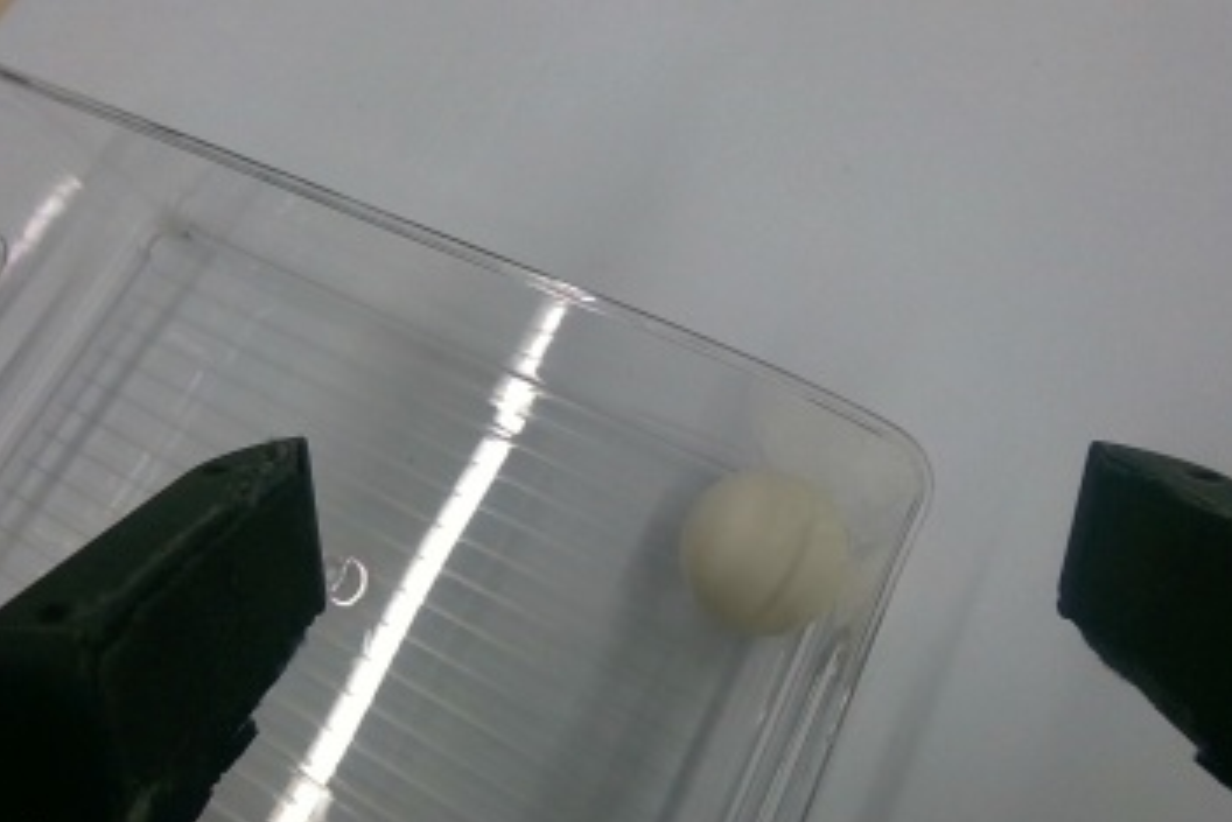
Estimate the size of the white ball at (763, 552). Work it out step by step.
Physical size: about 3.8 cm
Edge pixels: (695, 594), (836, 509)
Size in the image = sqrt((836 - 695)^2 + (594 - 509)^2) = 165 px
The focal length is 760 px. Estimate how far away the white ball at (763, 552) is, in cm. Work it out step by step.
Depth = focal length * physical size / size in the image = 760 * 3.8 / 165 = 17.5 cm
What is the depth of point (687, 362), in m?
0.233
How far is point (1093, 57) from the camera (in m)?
0.246
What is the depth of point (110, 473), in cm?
24.4
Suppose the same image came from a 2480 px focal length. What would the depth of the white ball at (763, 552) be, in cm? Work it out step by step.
Depth = focal length * physical size / size in the image = 2480 * 3.8 / 165 = 57.1 cm
